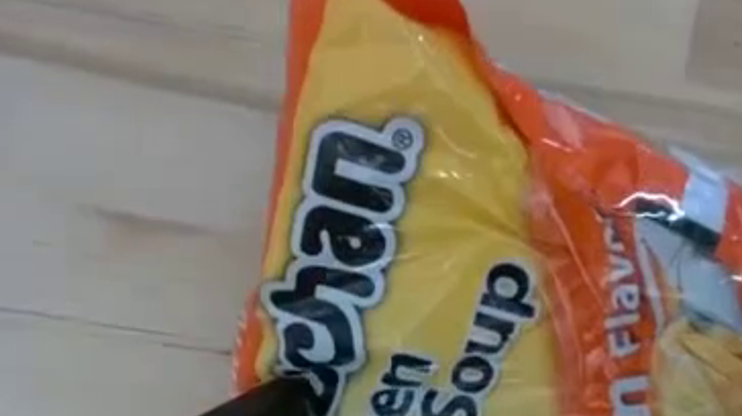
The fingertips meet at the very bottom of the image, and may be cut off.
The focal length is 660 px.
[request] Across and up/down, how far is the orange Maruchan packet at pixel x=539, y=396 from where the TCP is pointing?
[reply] 0.0 centimeters to the right / 0.8 centimeters up
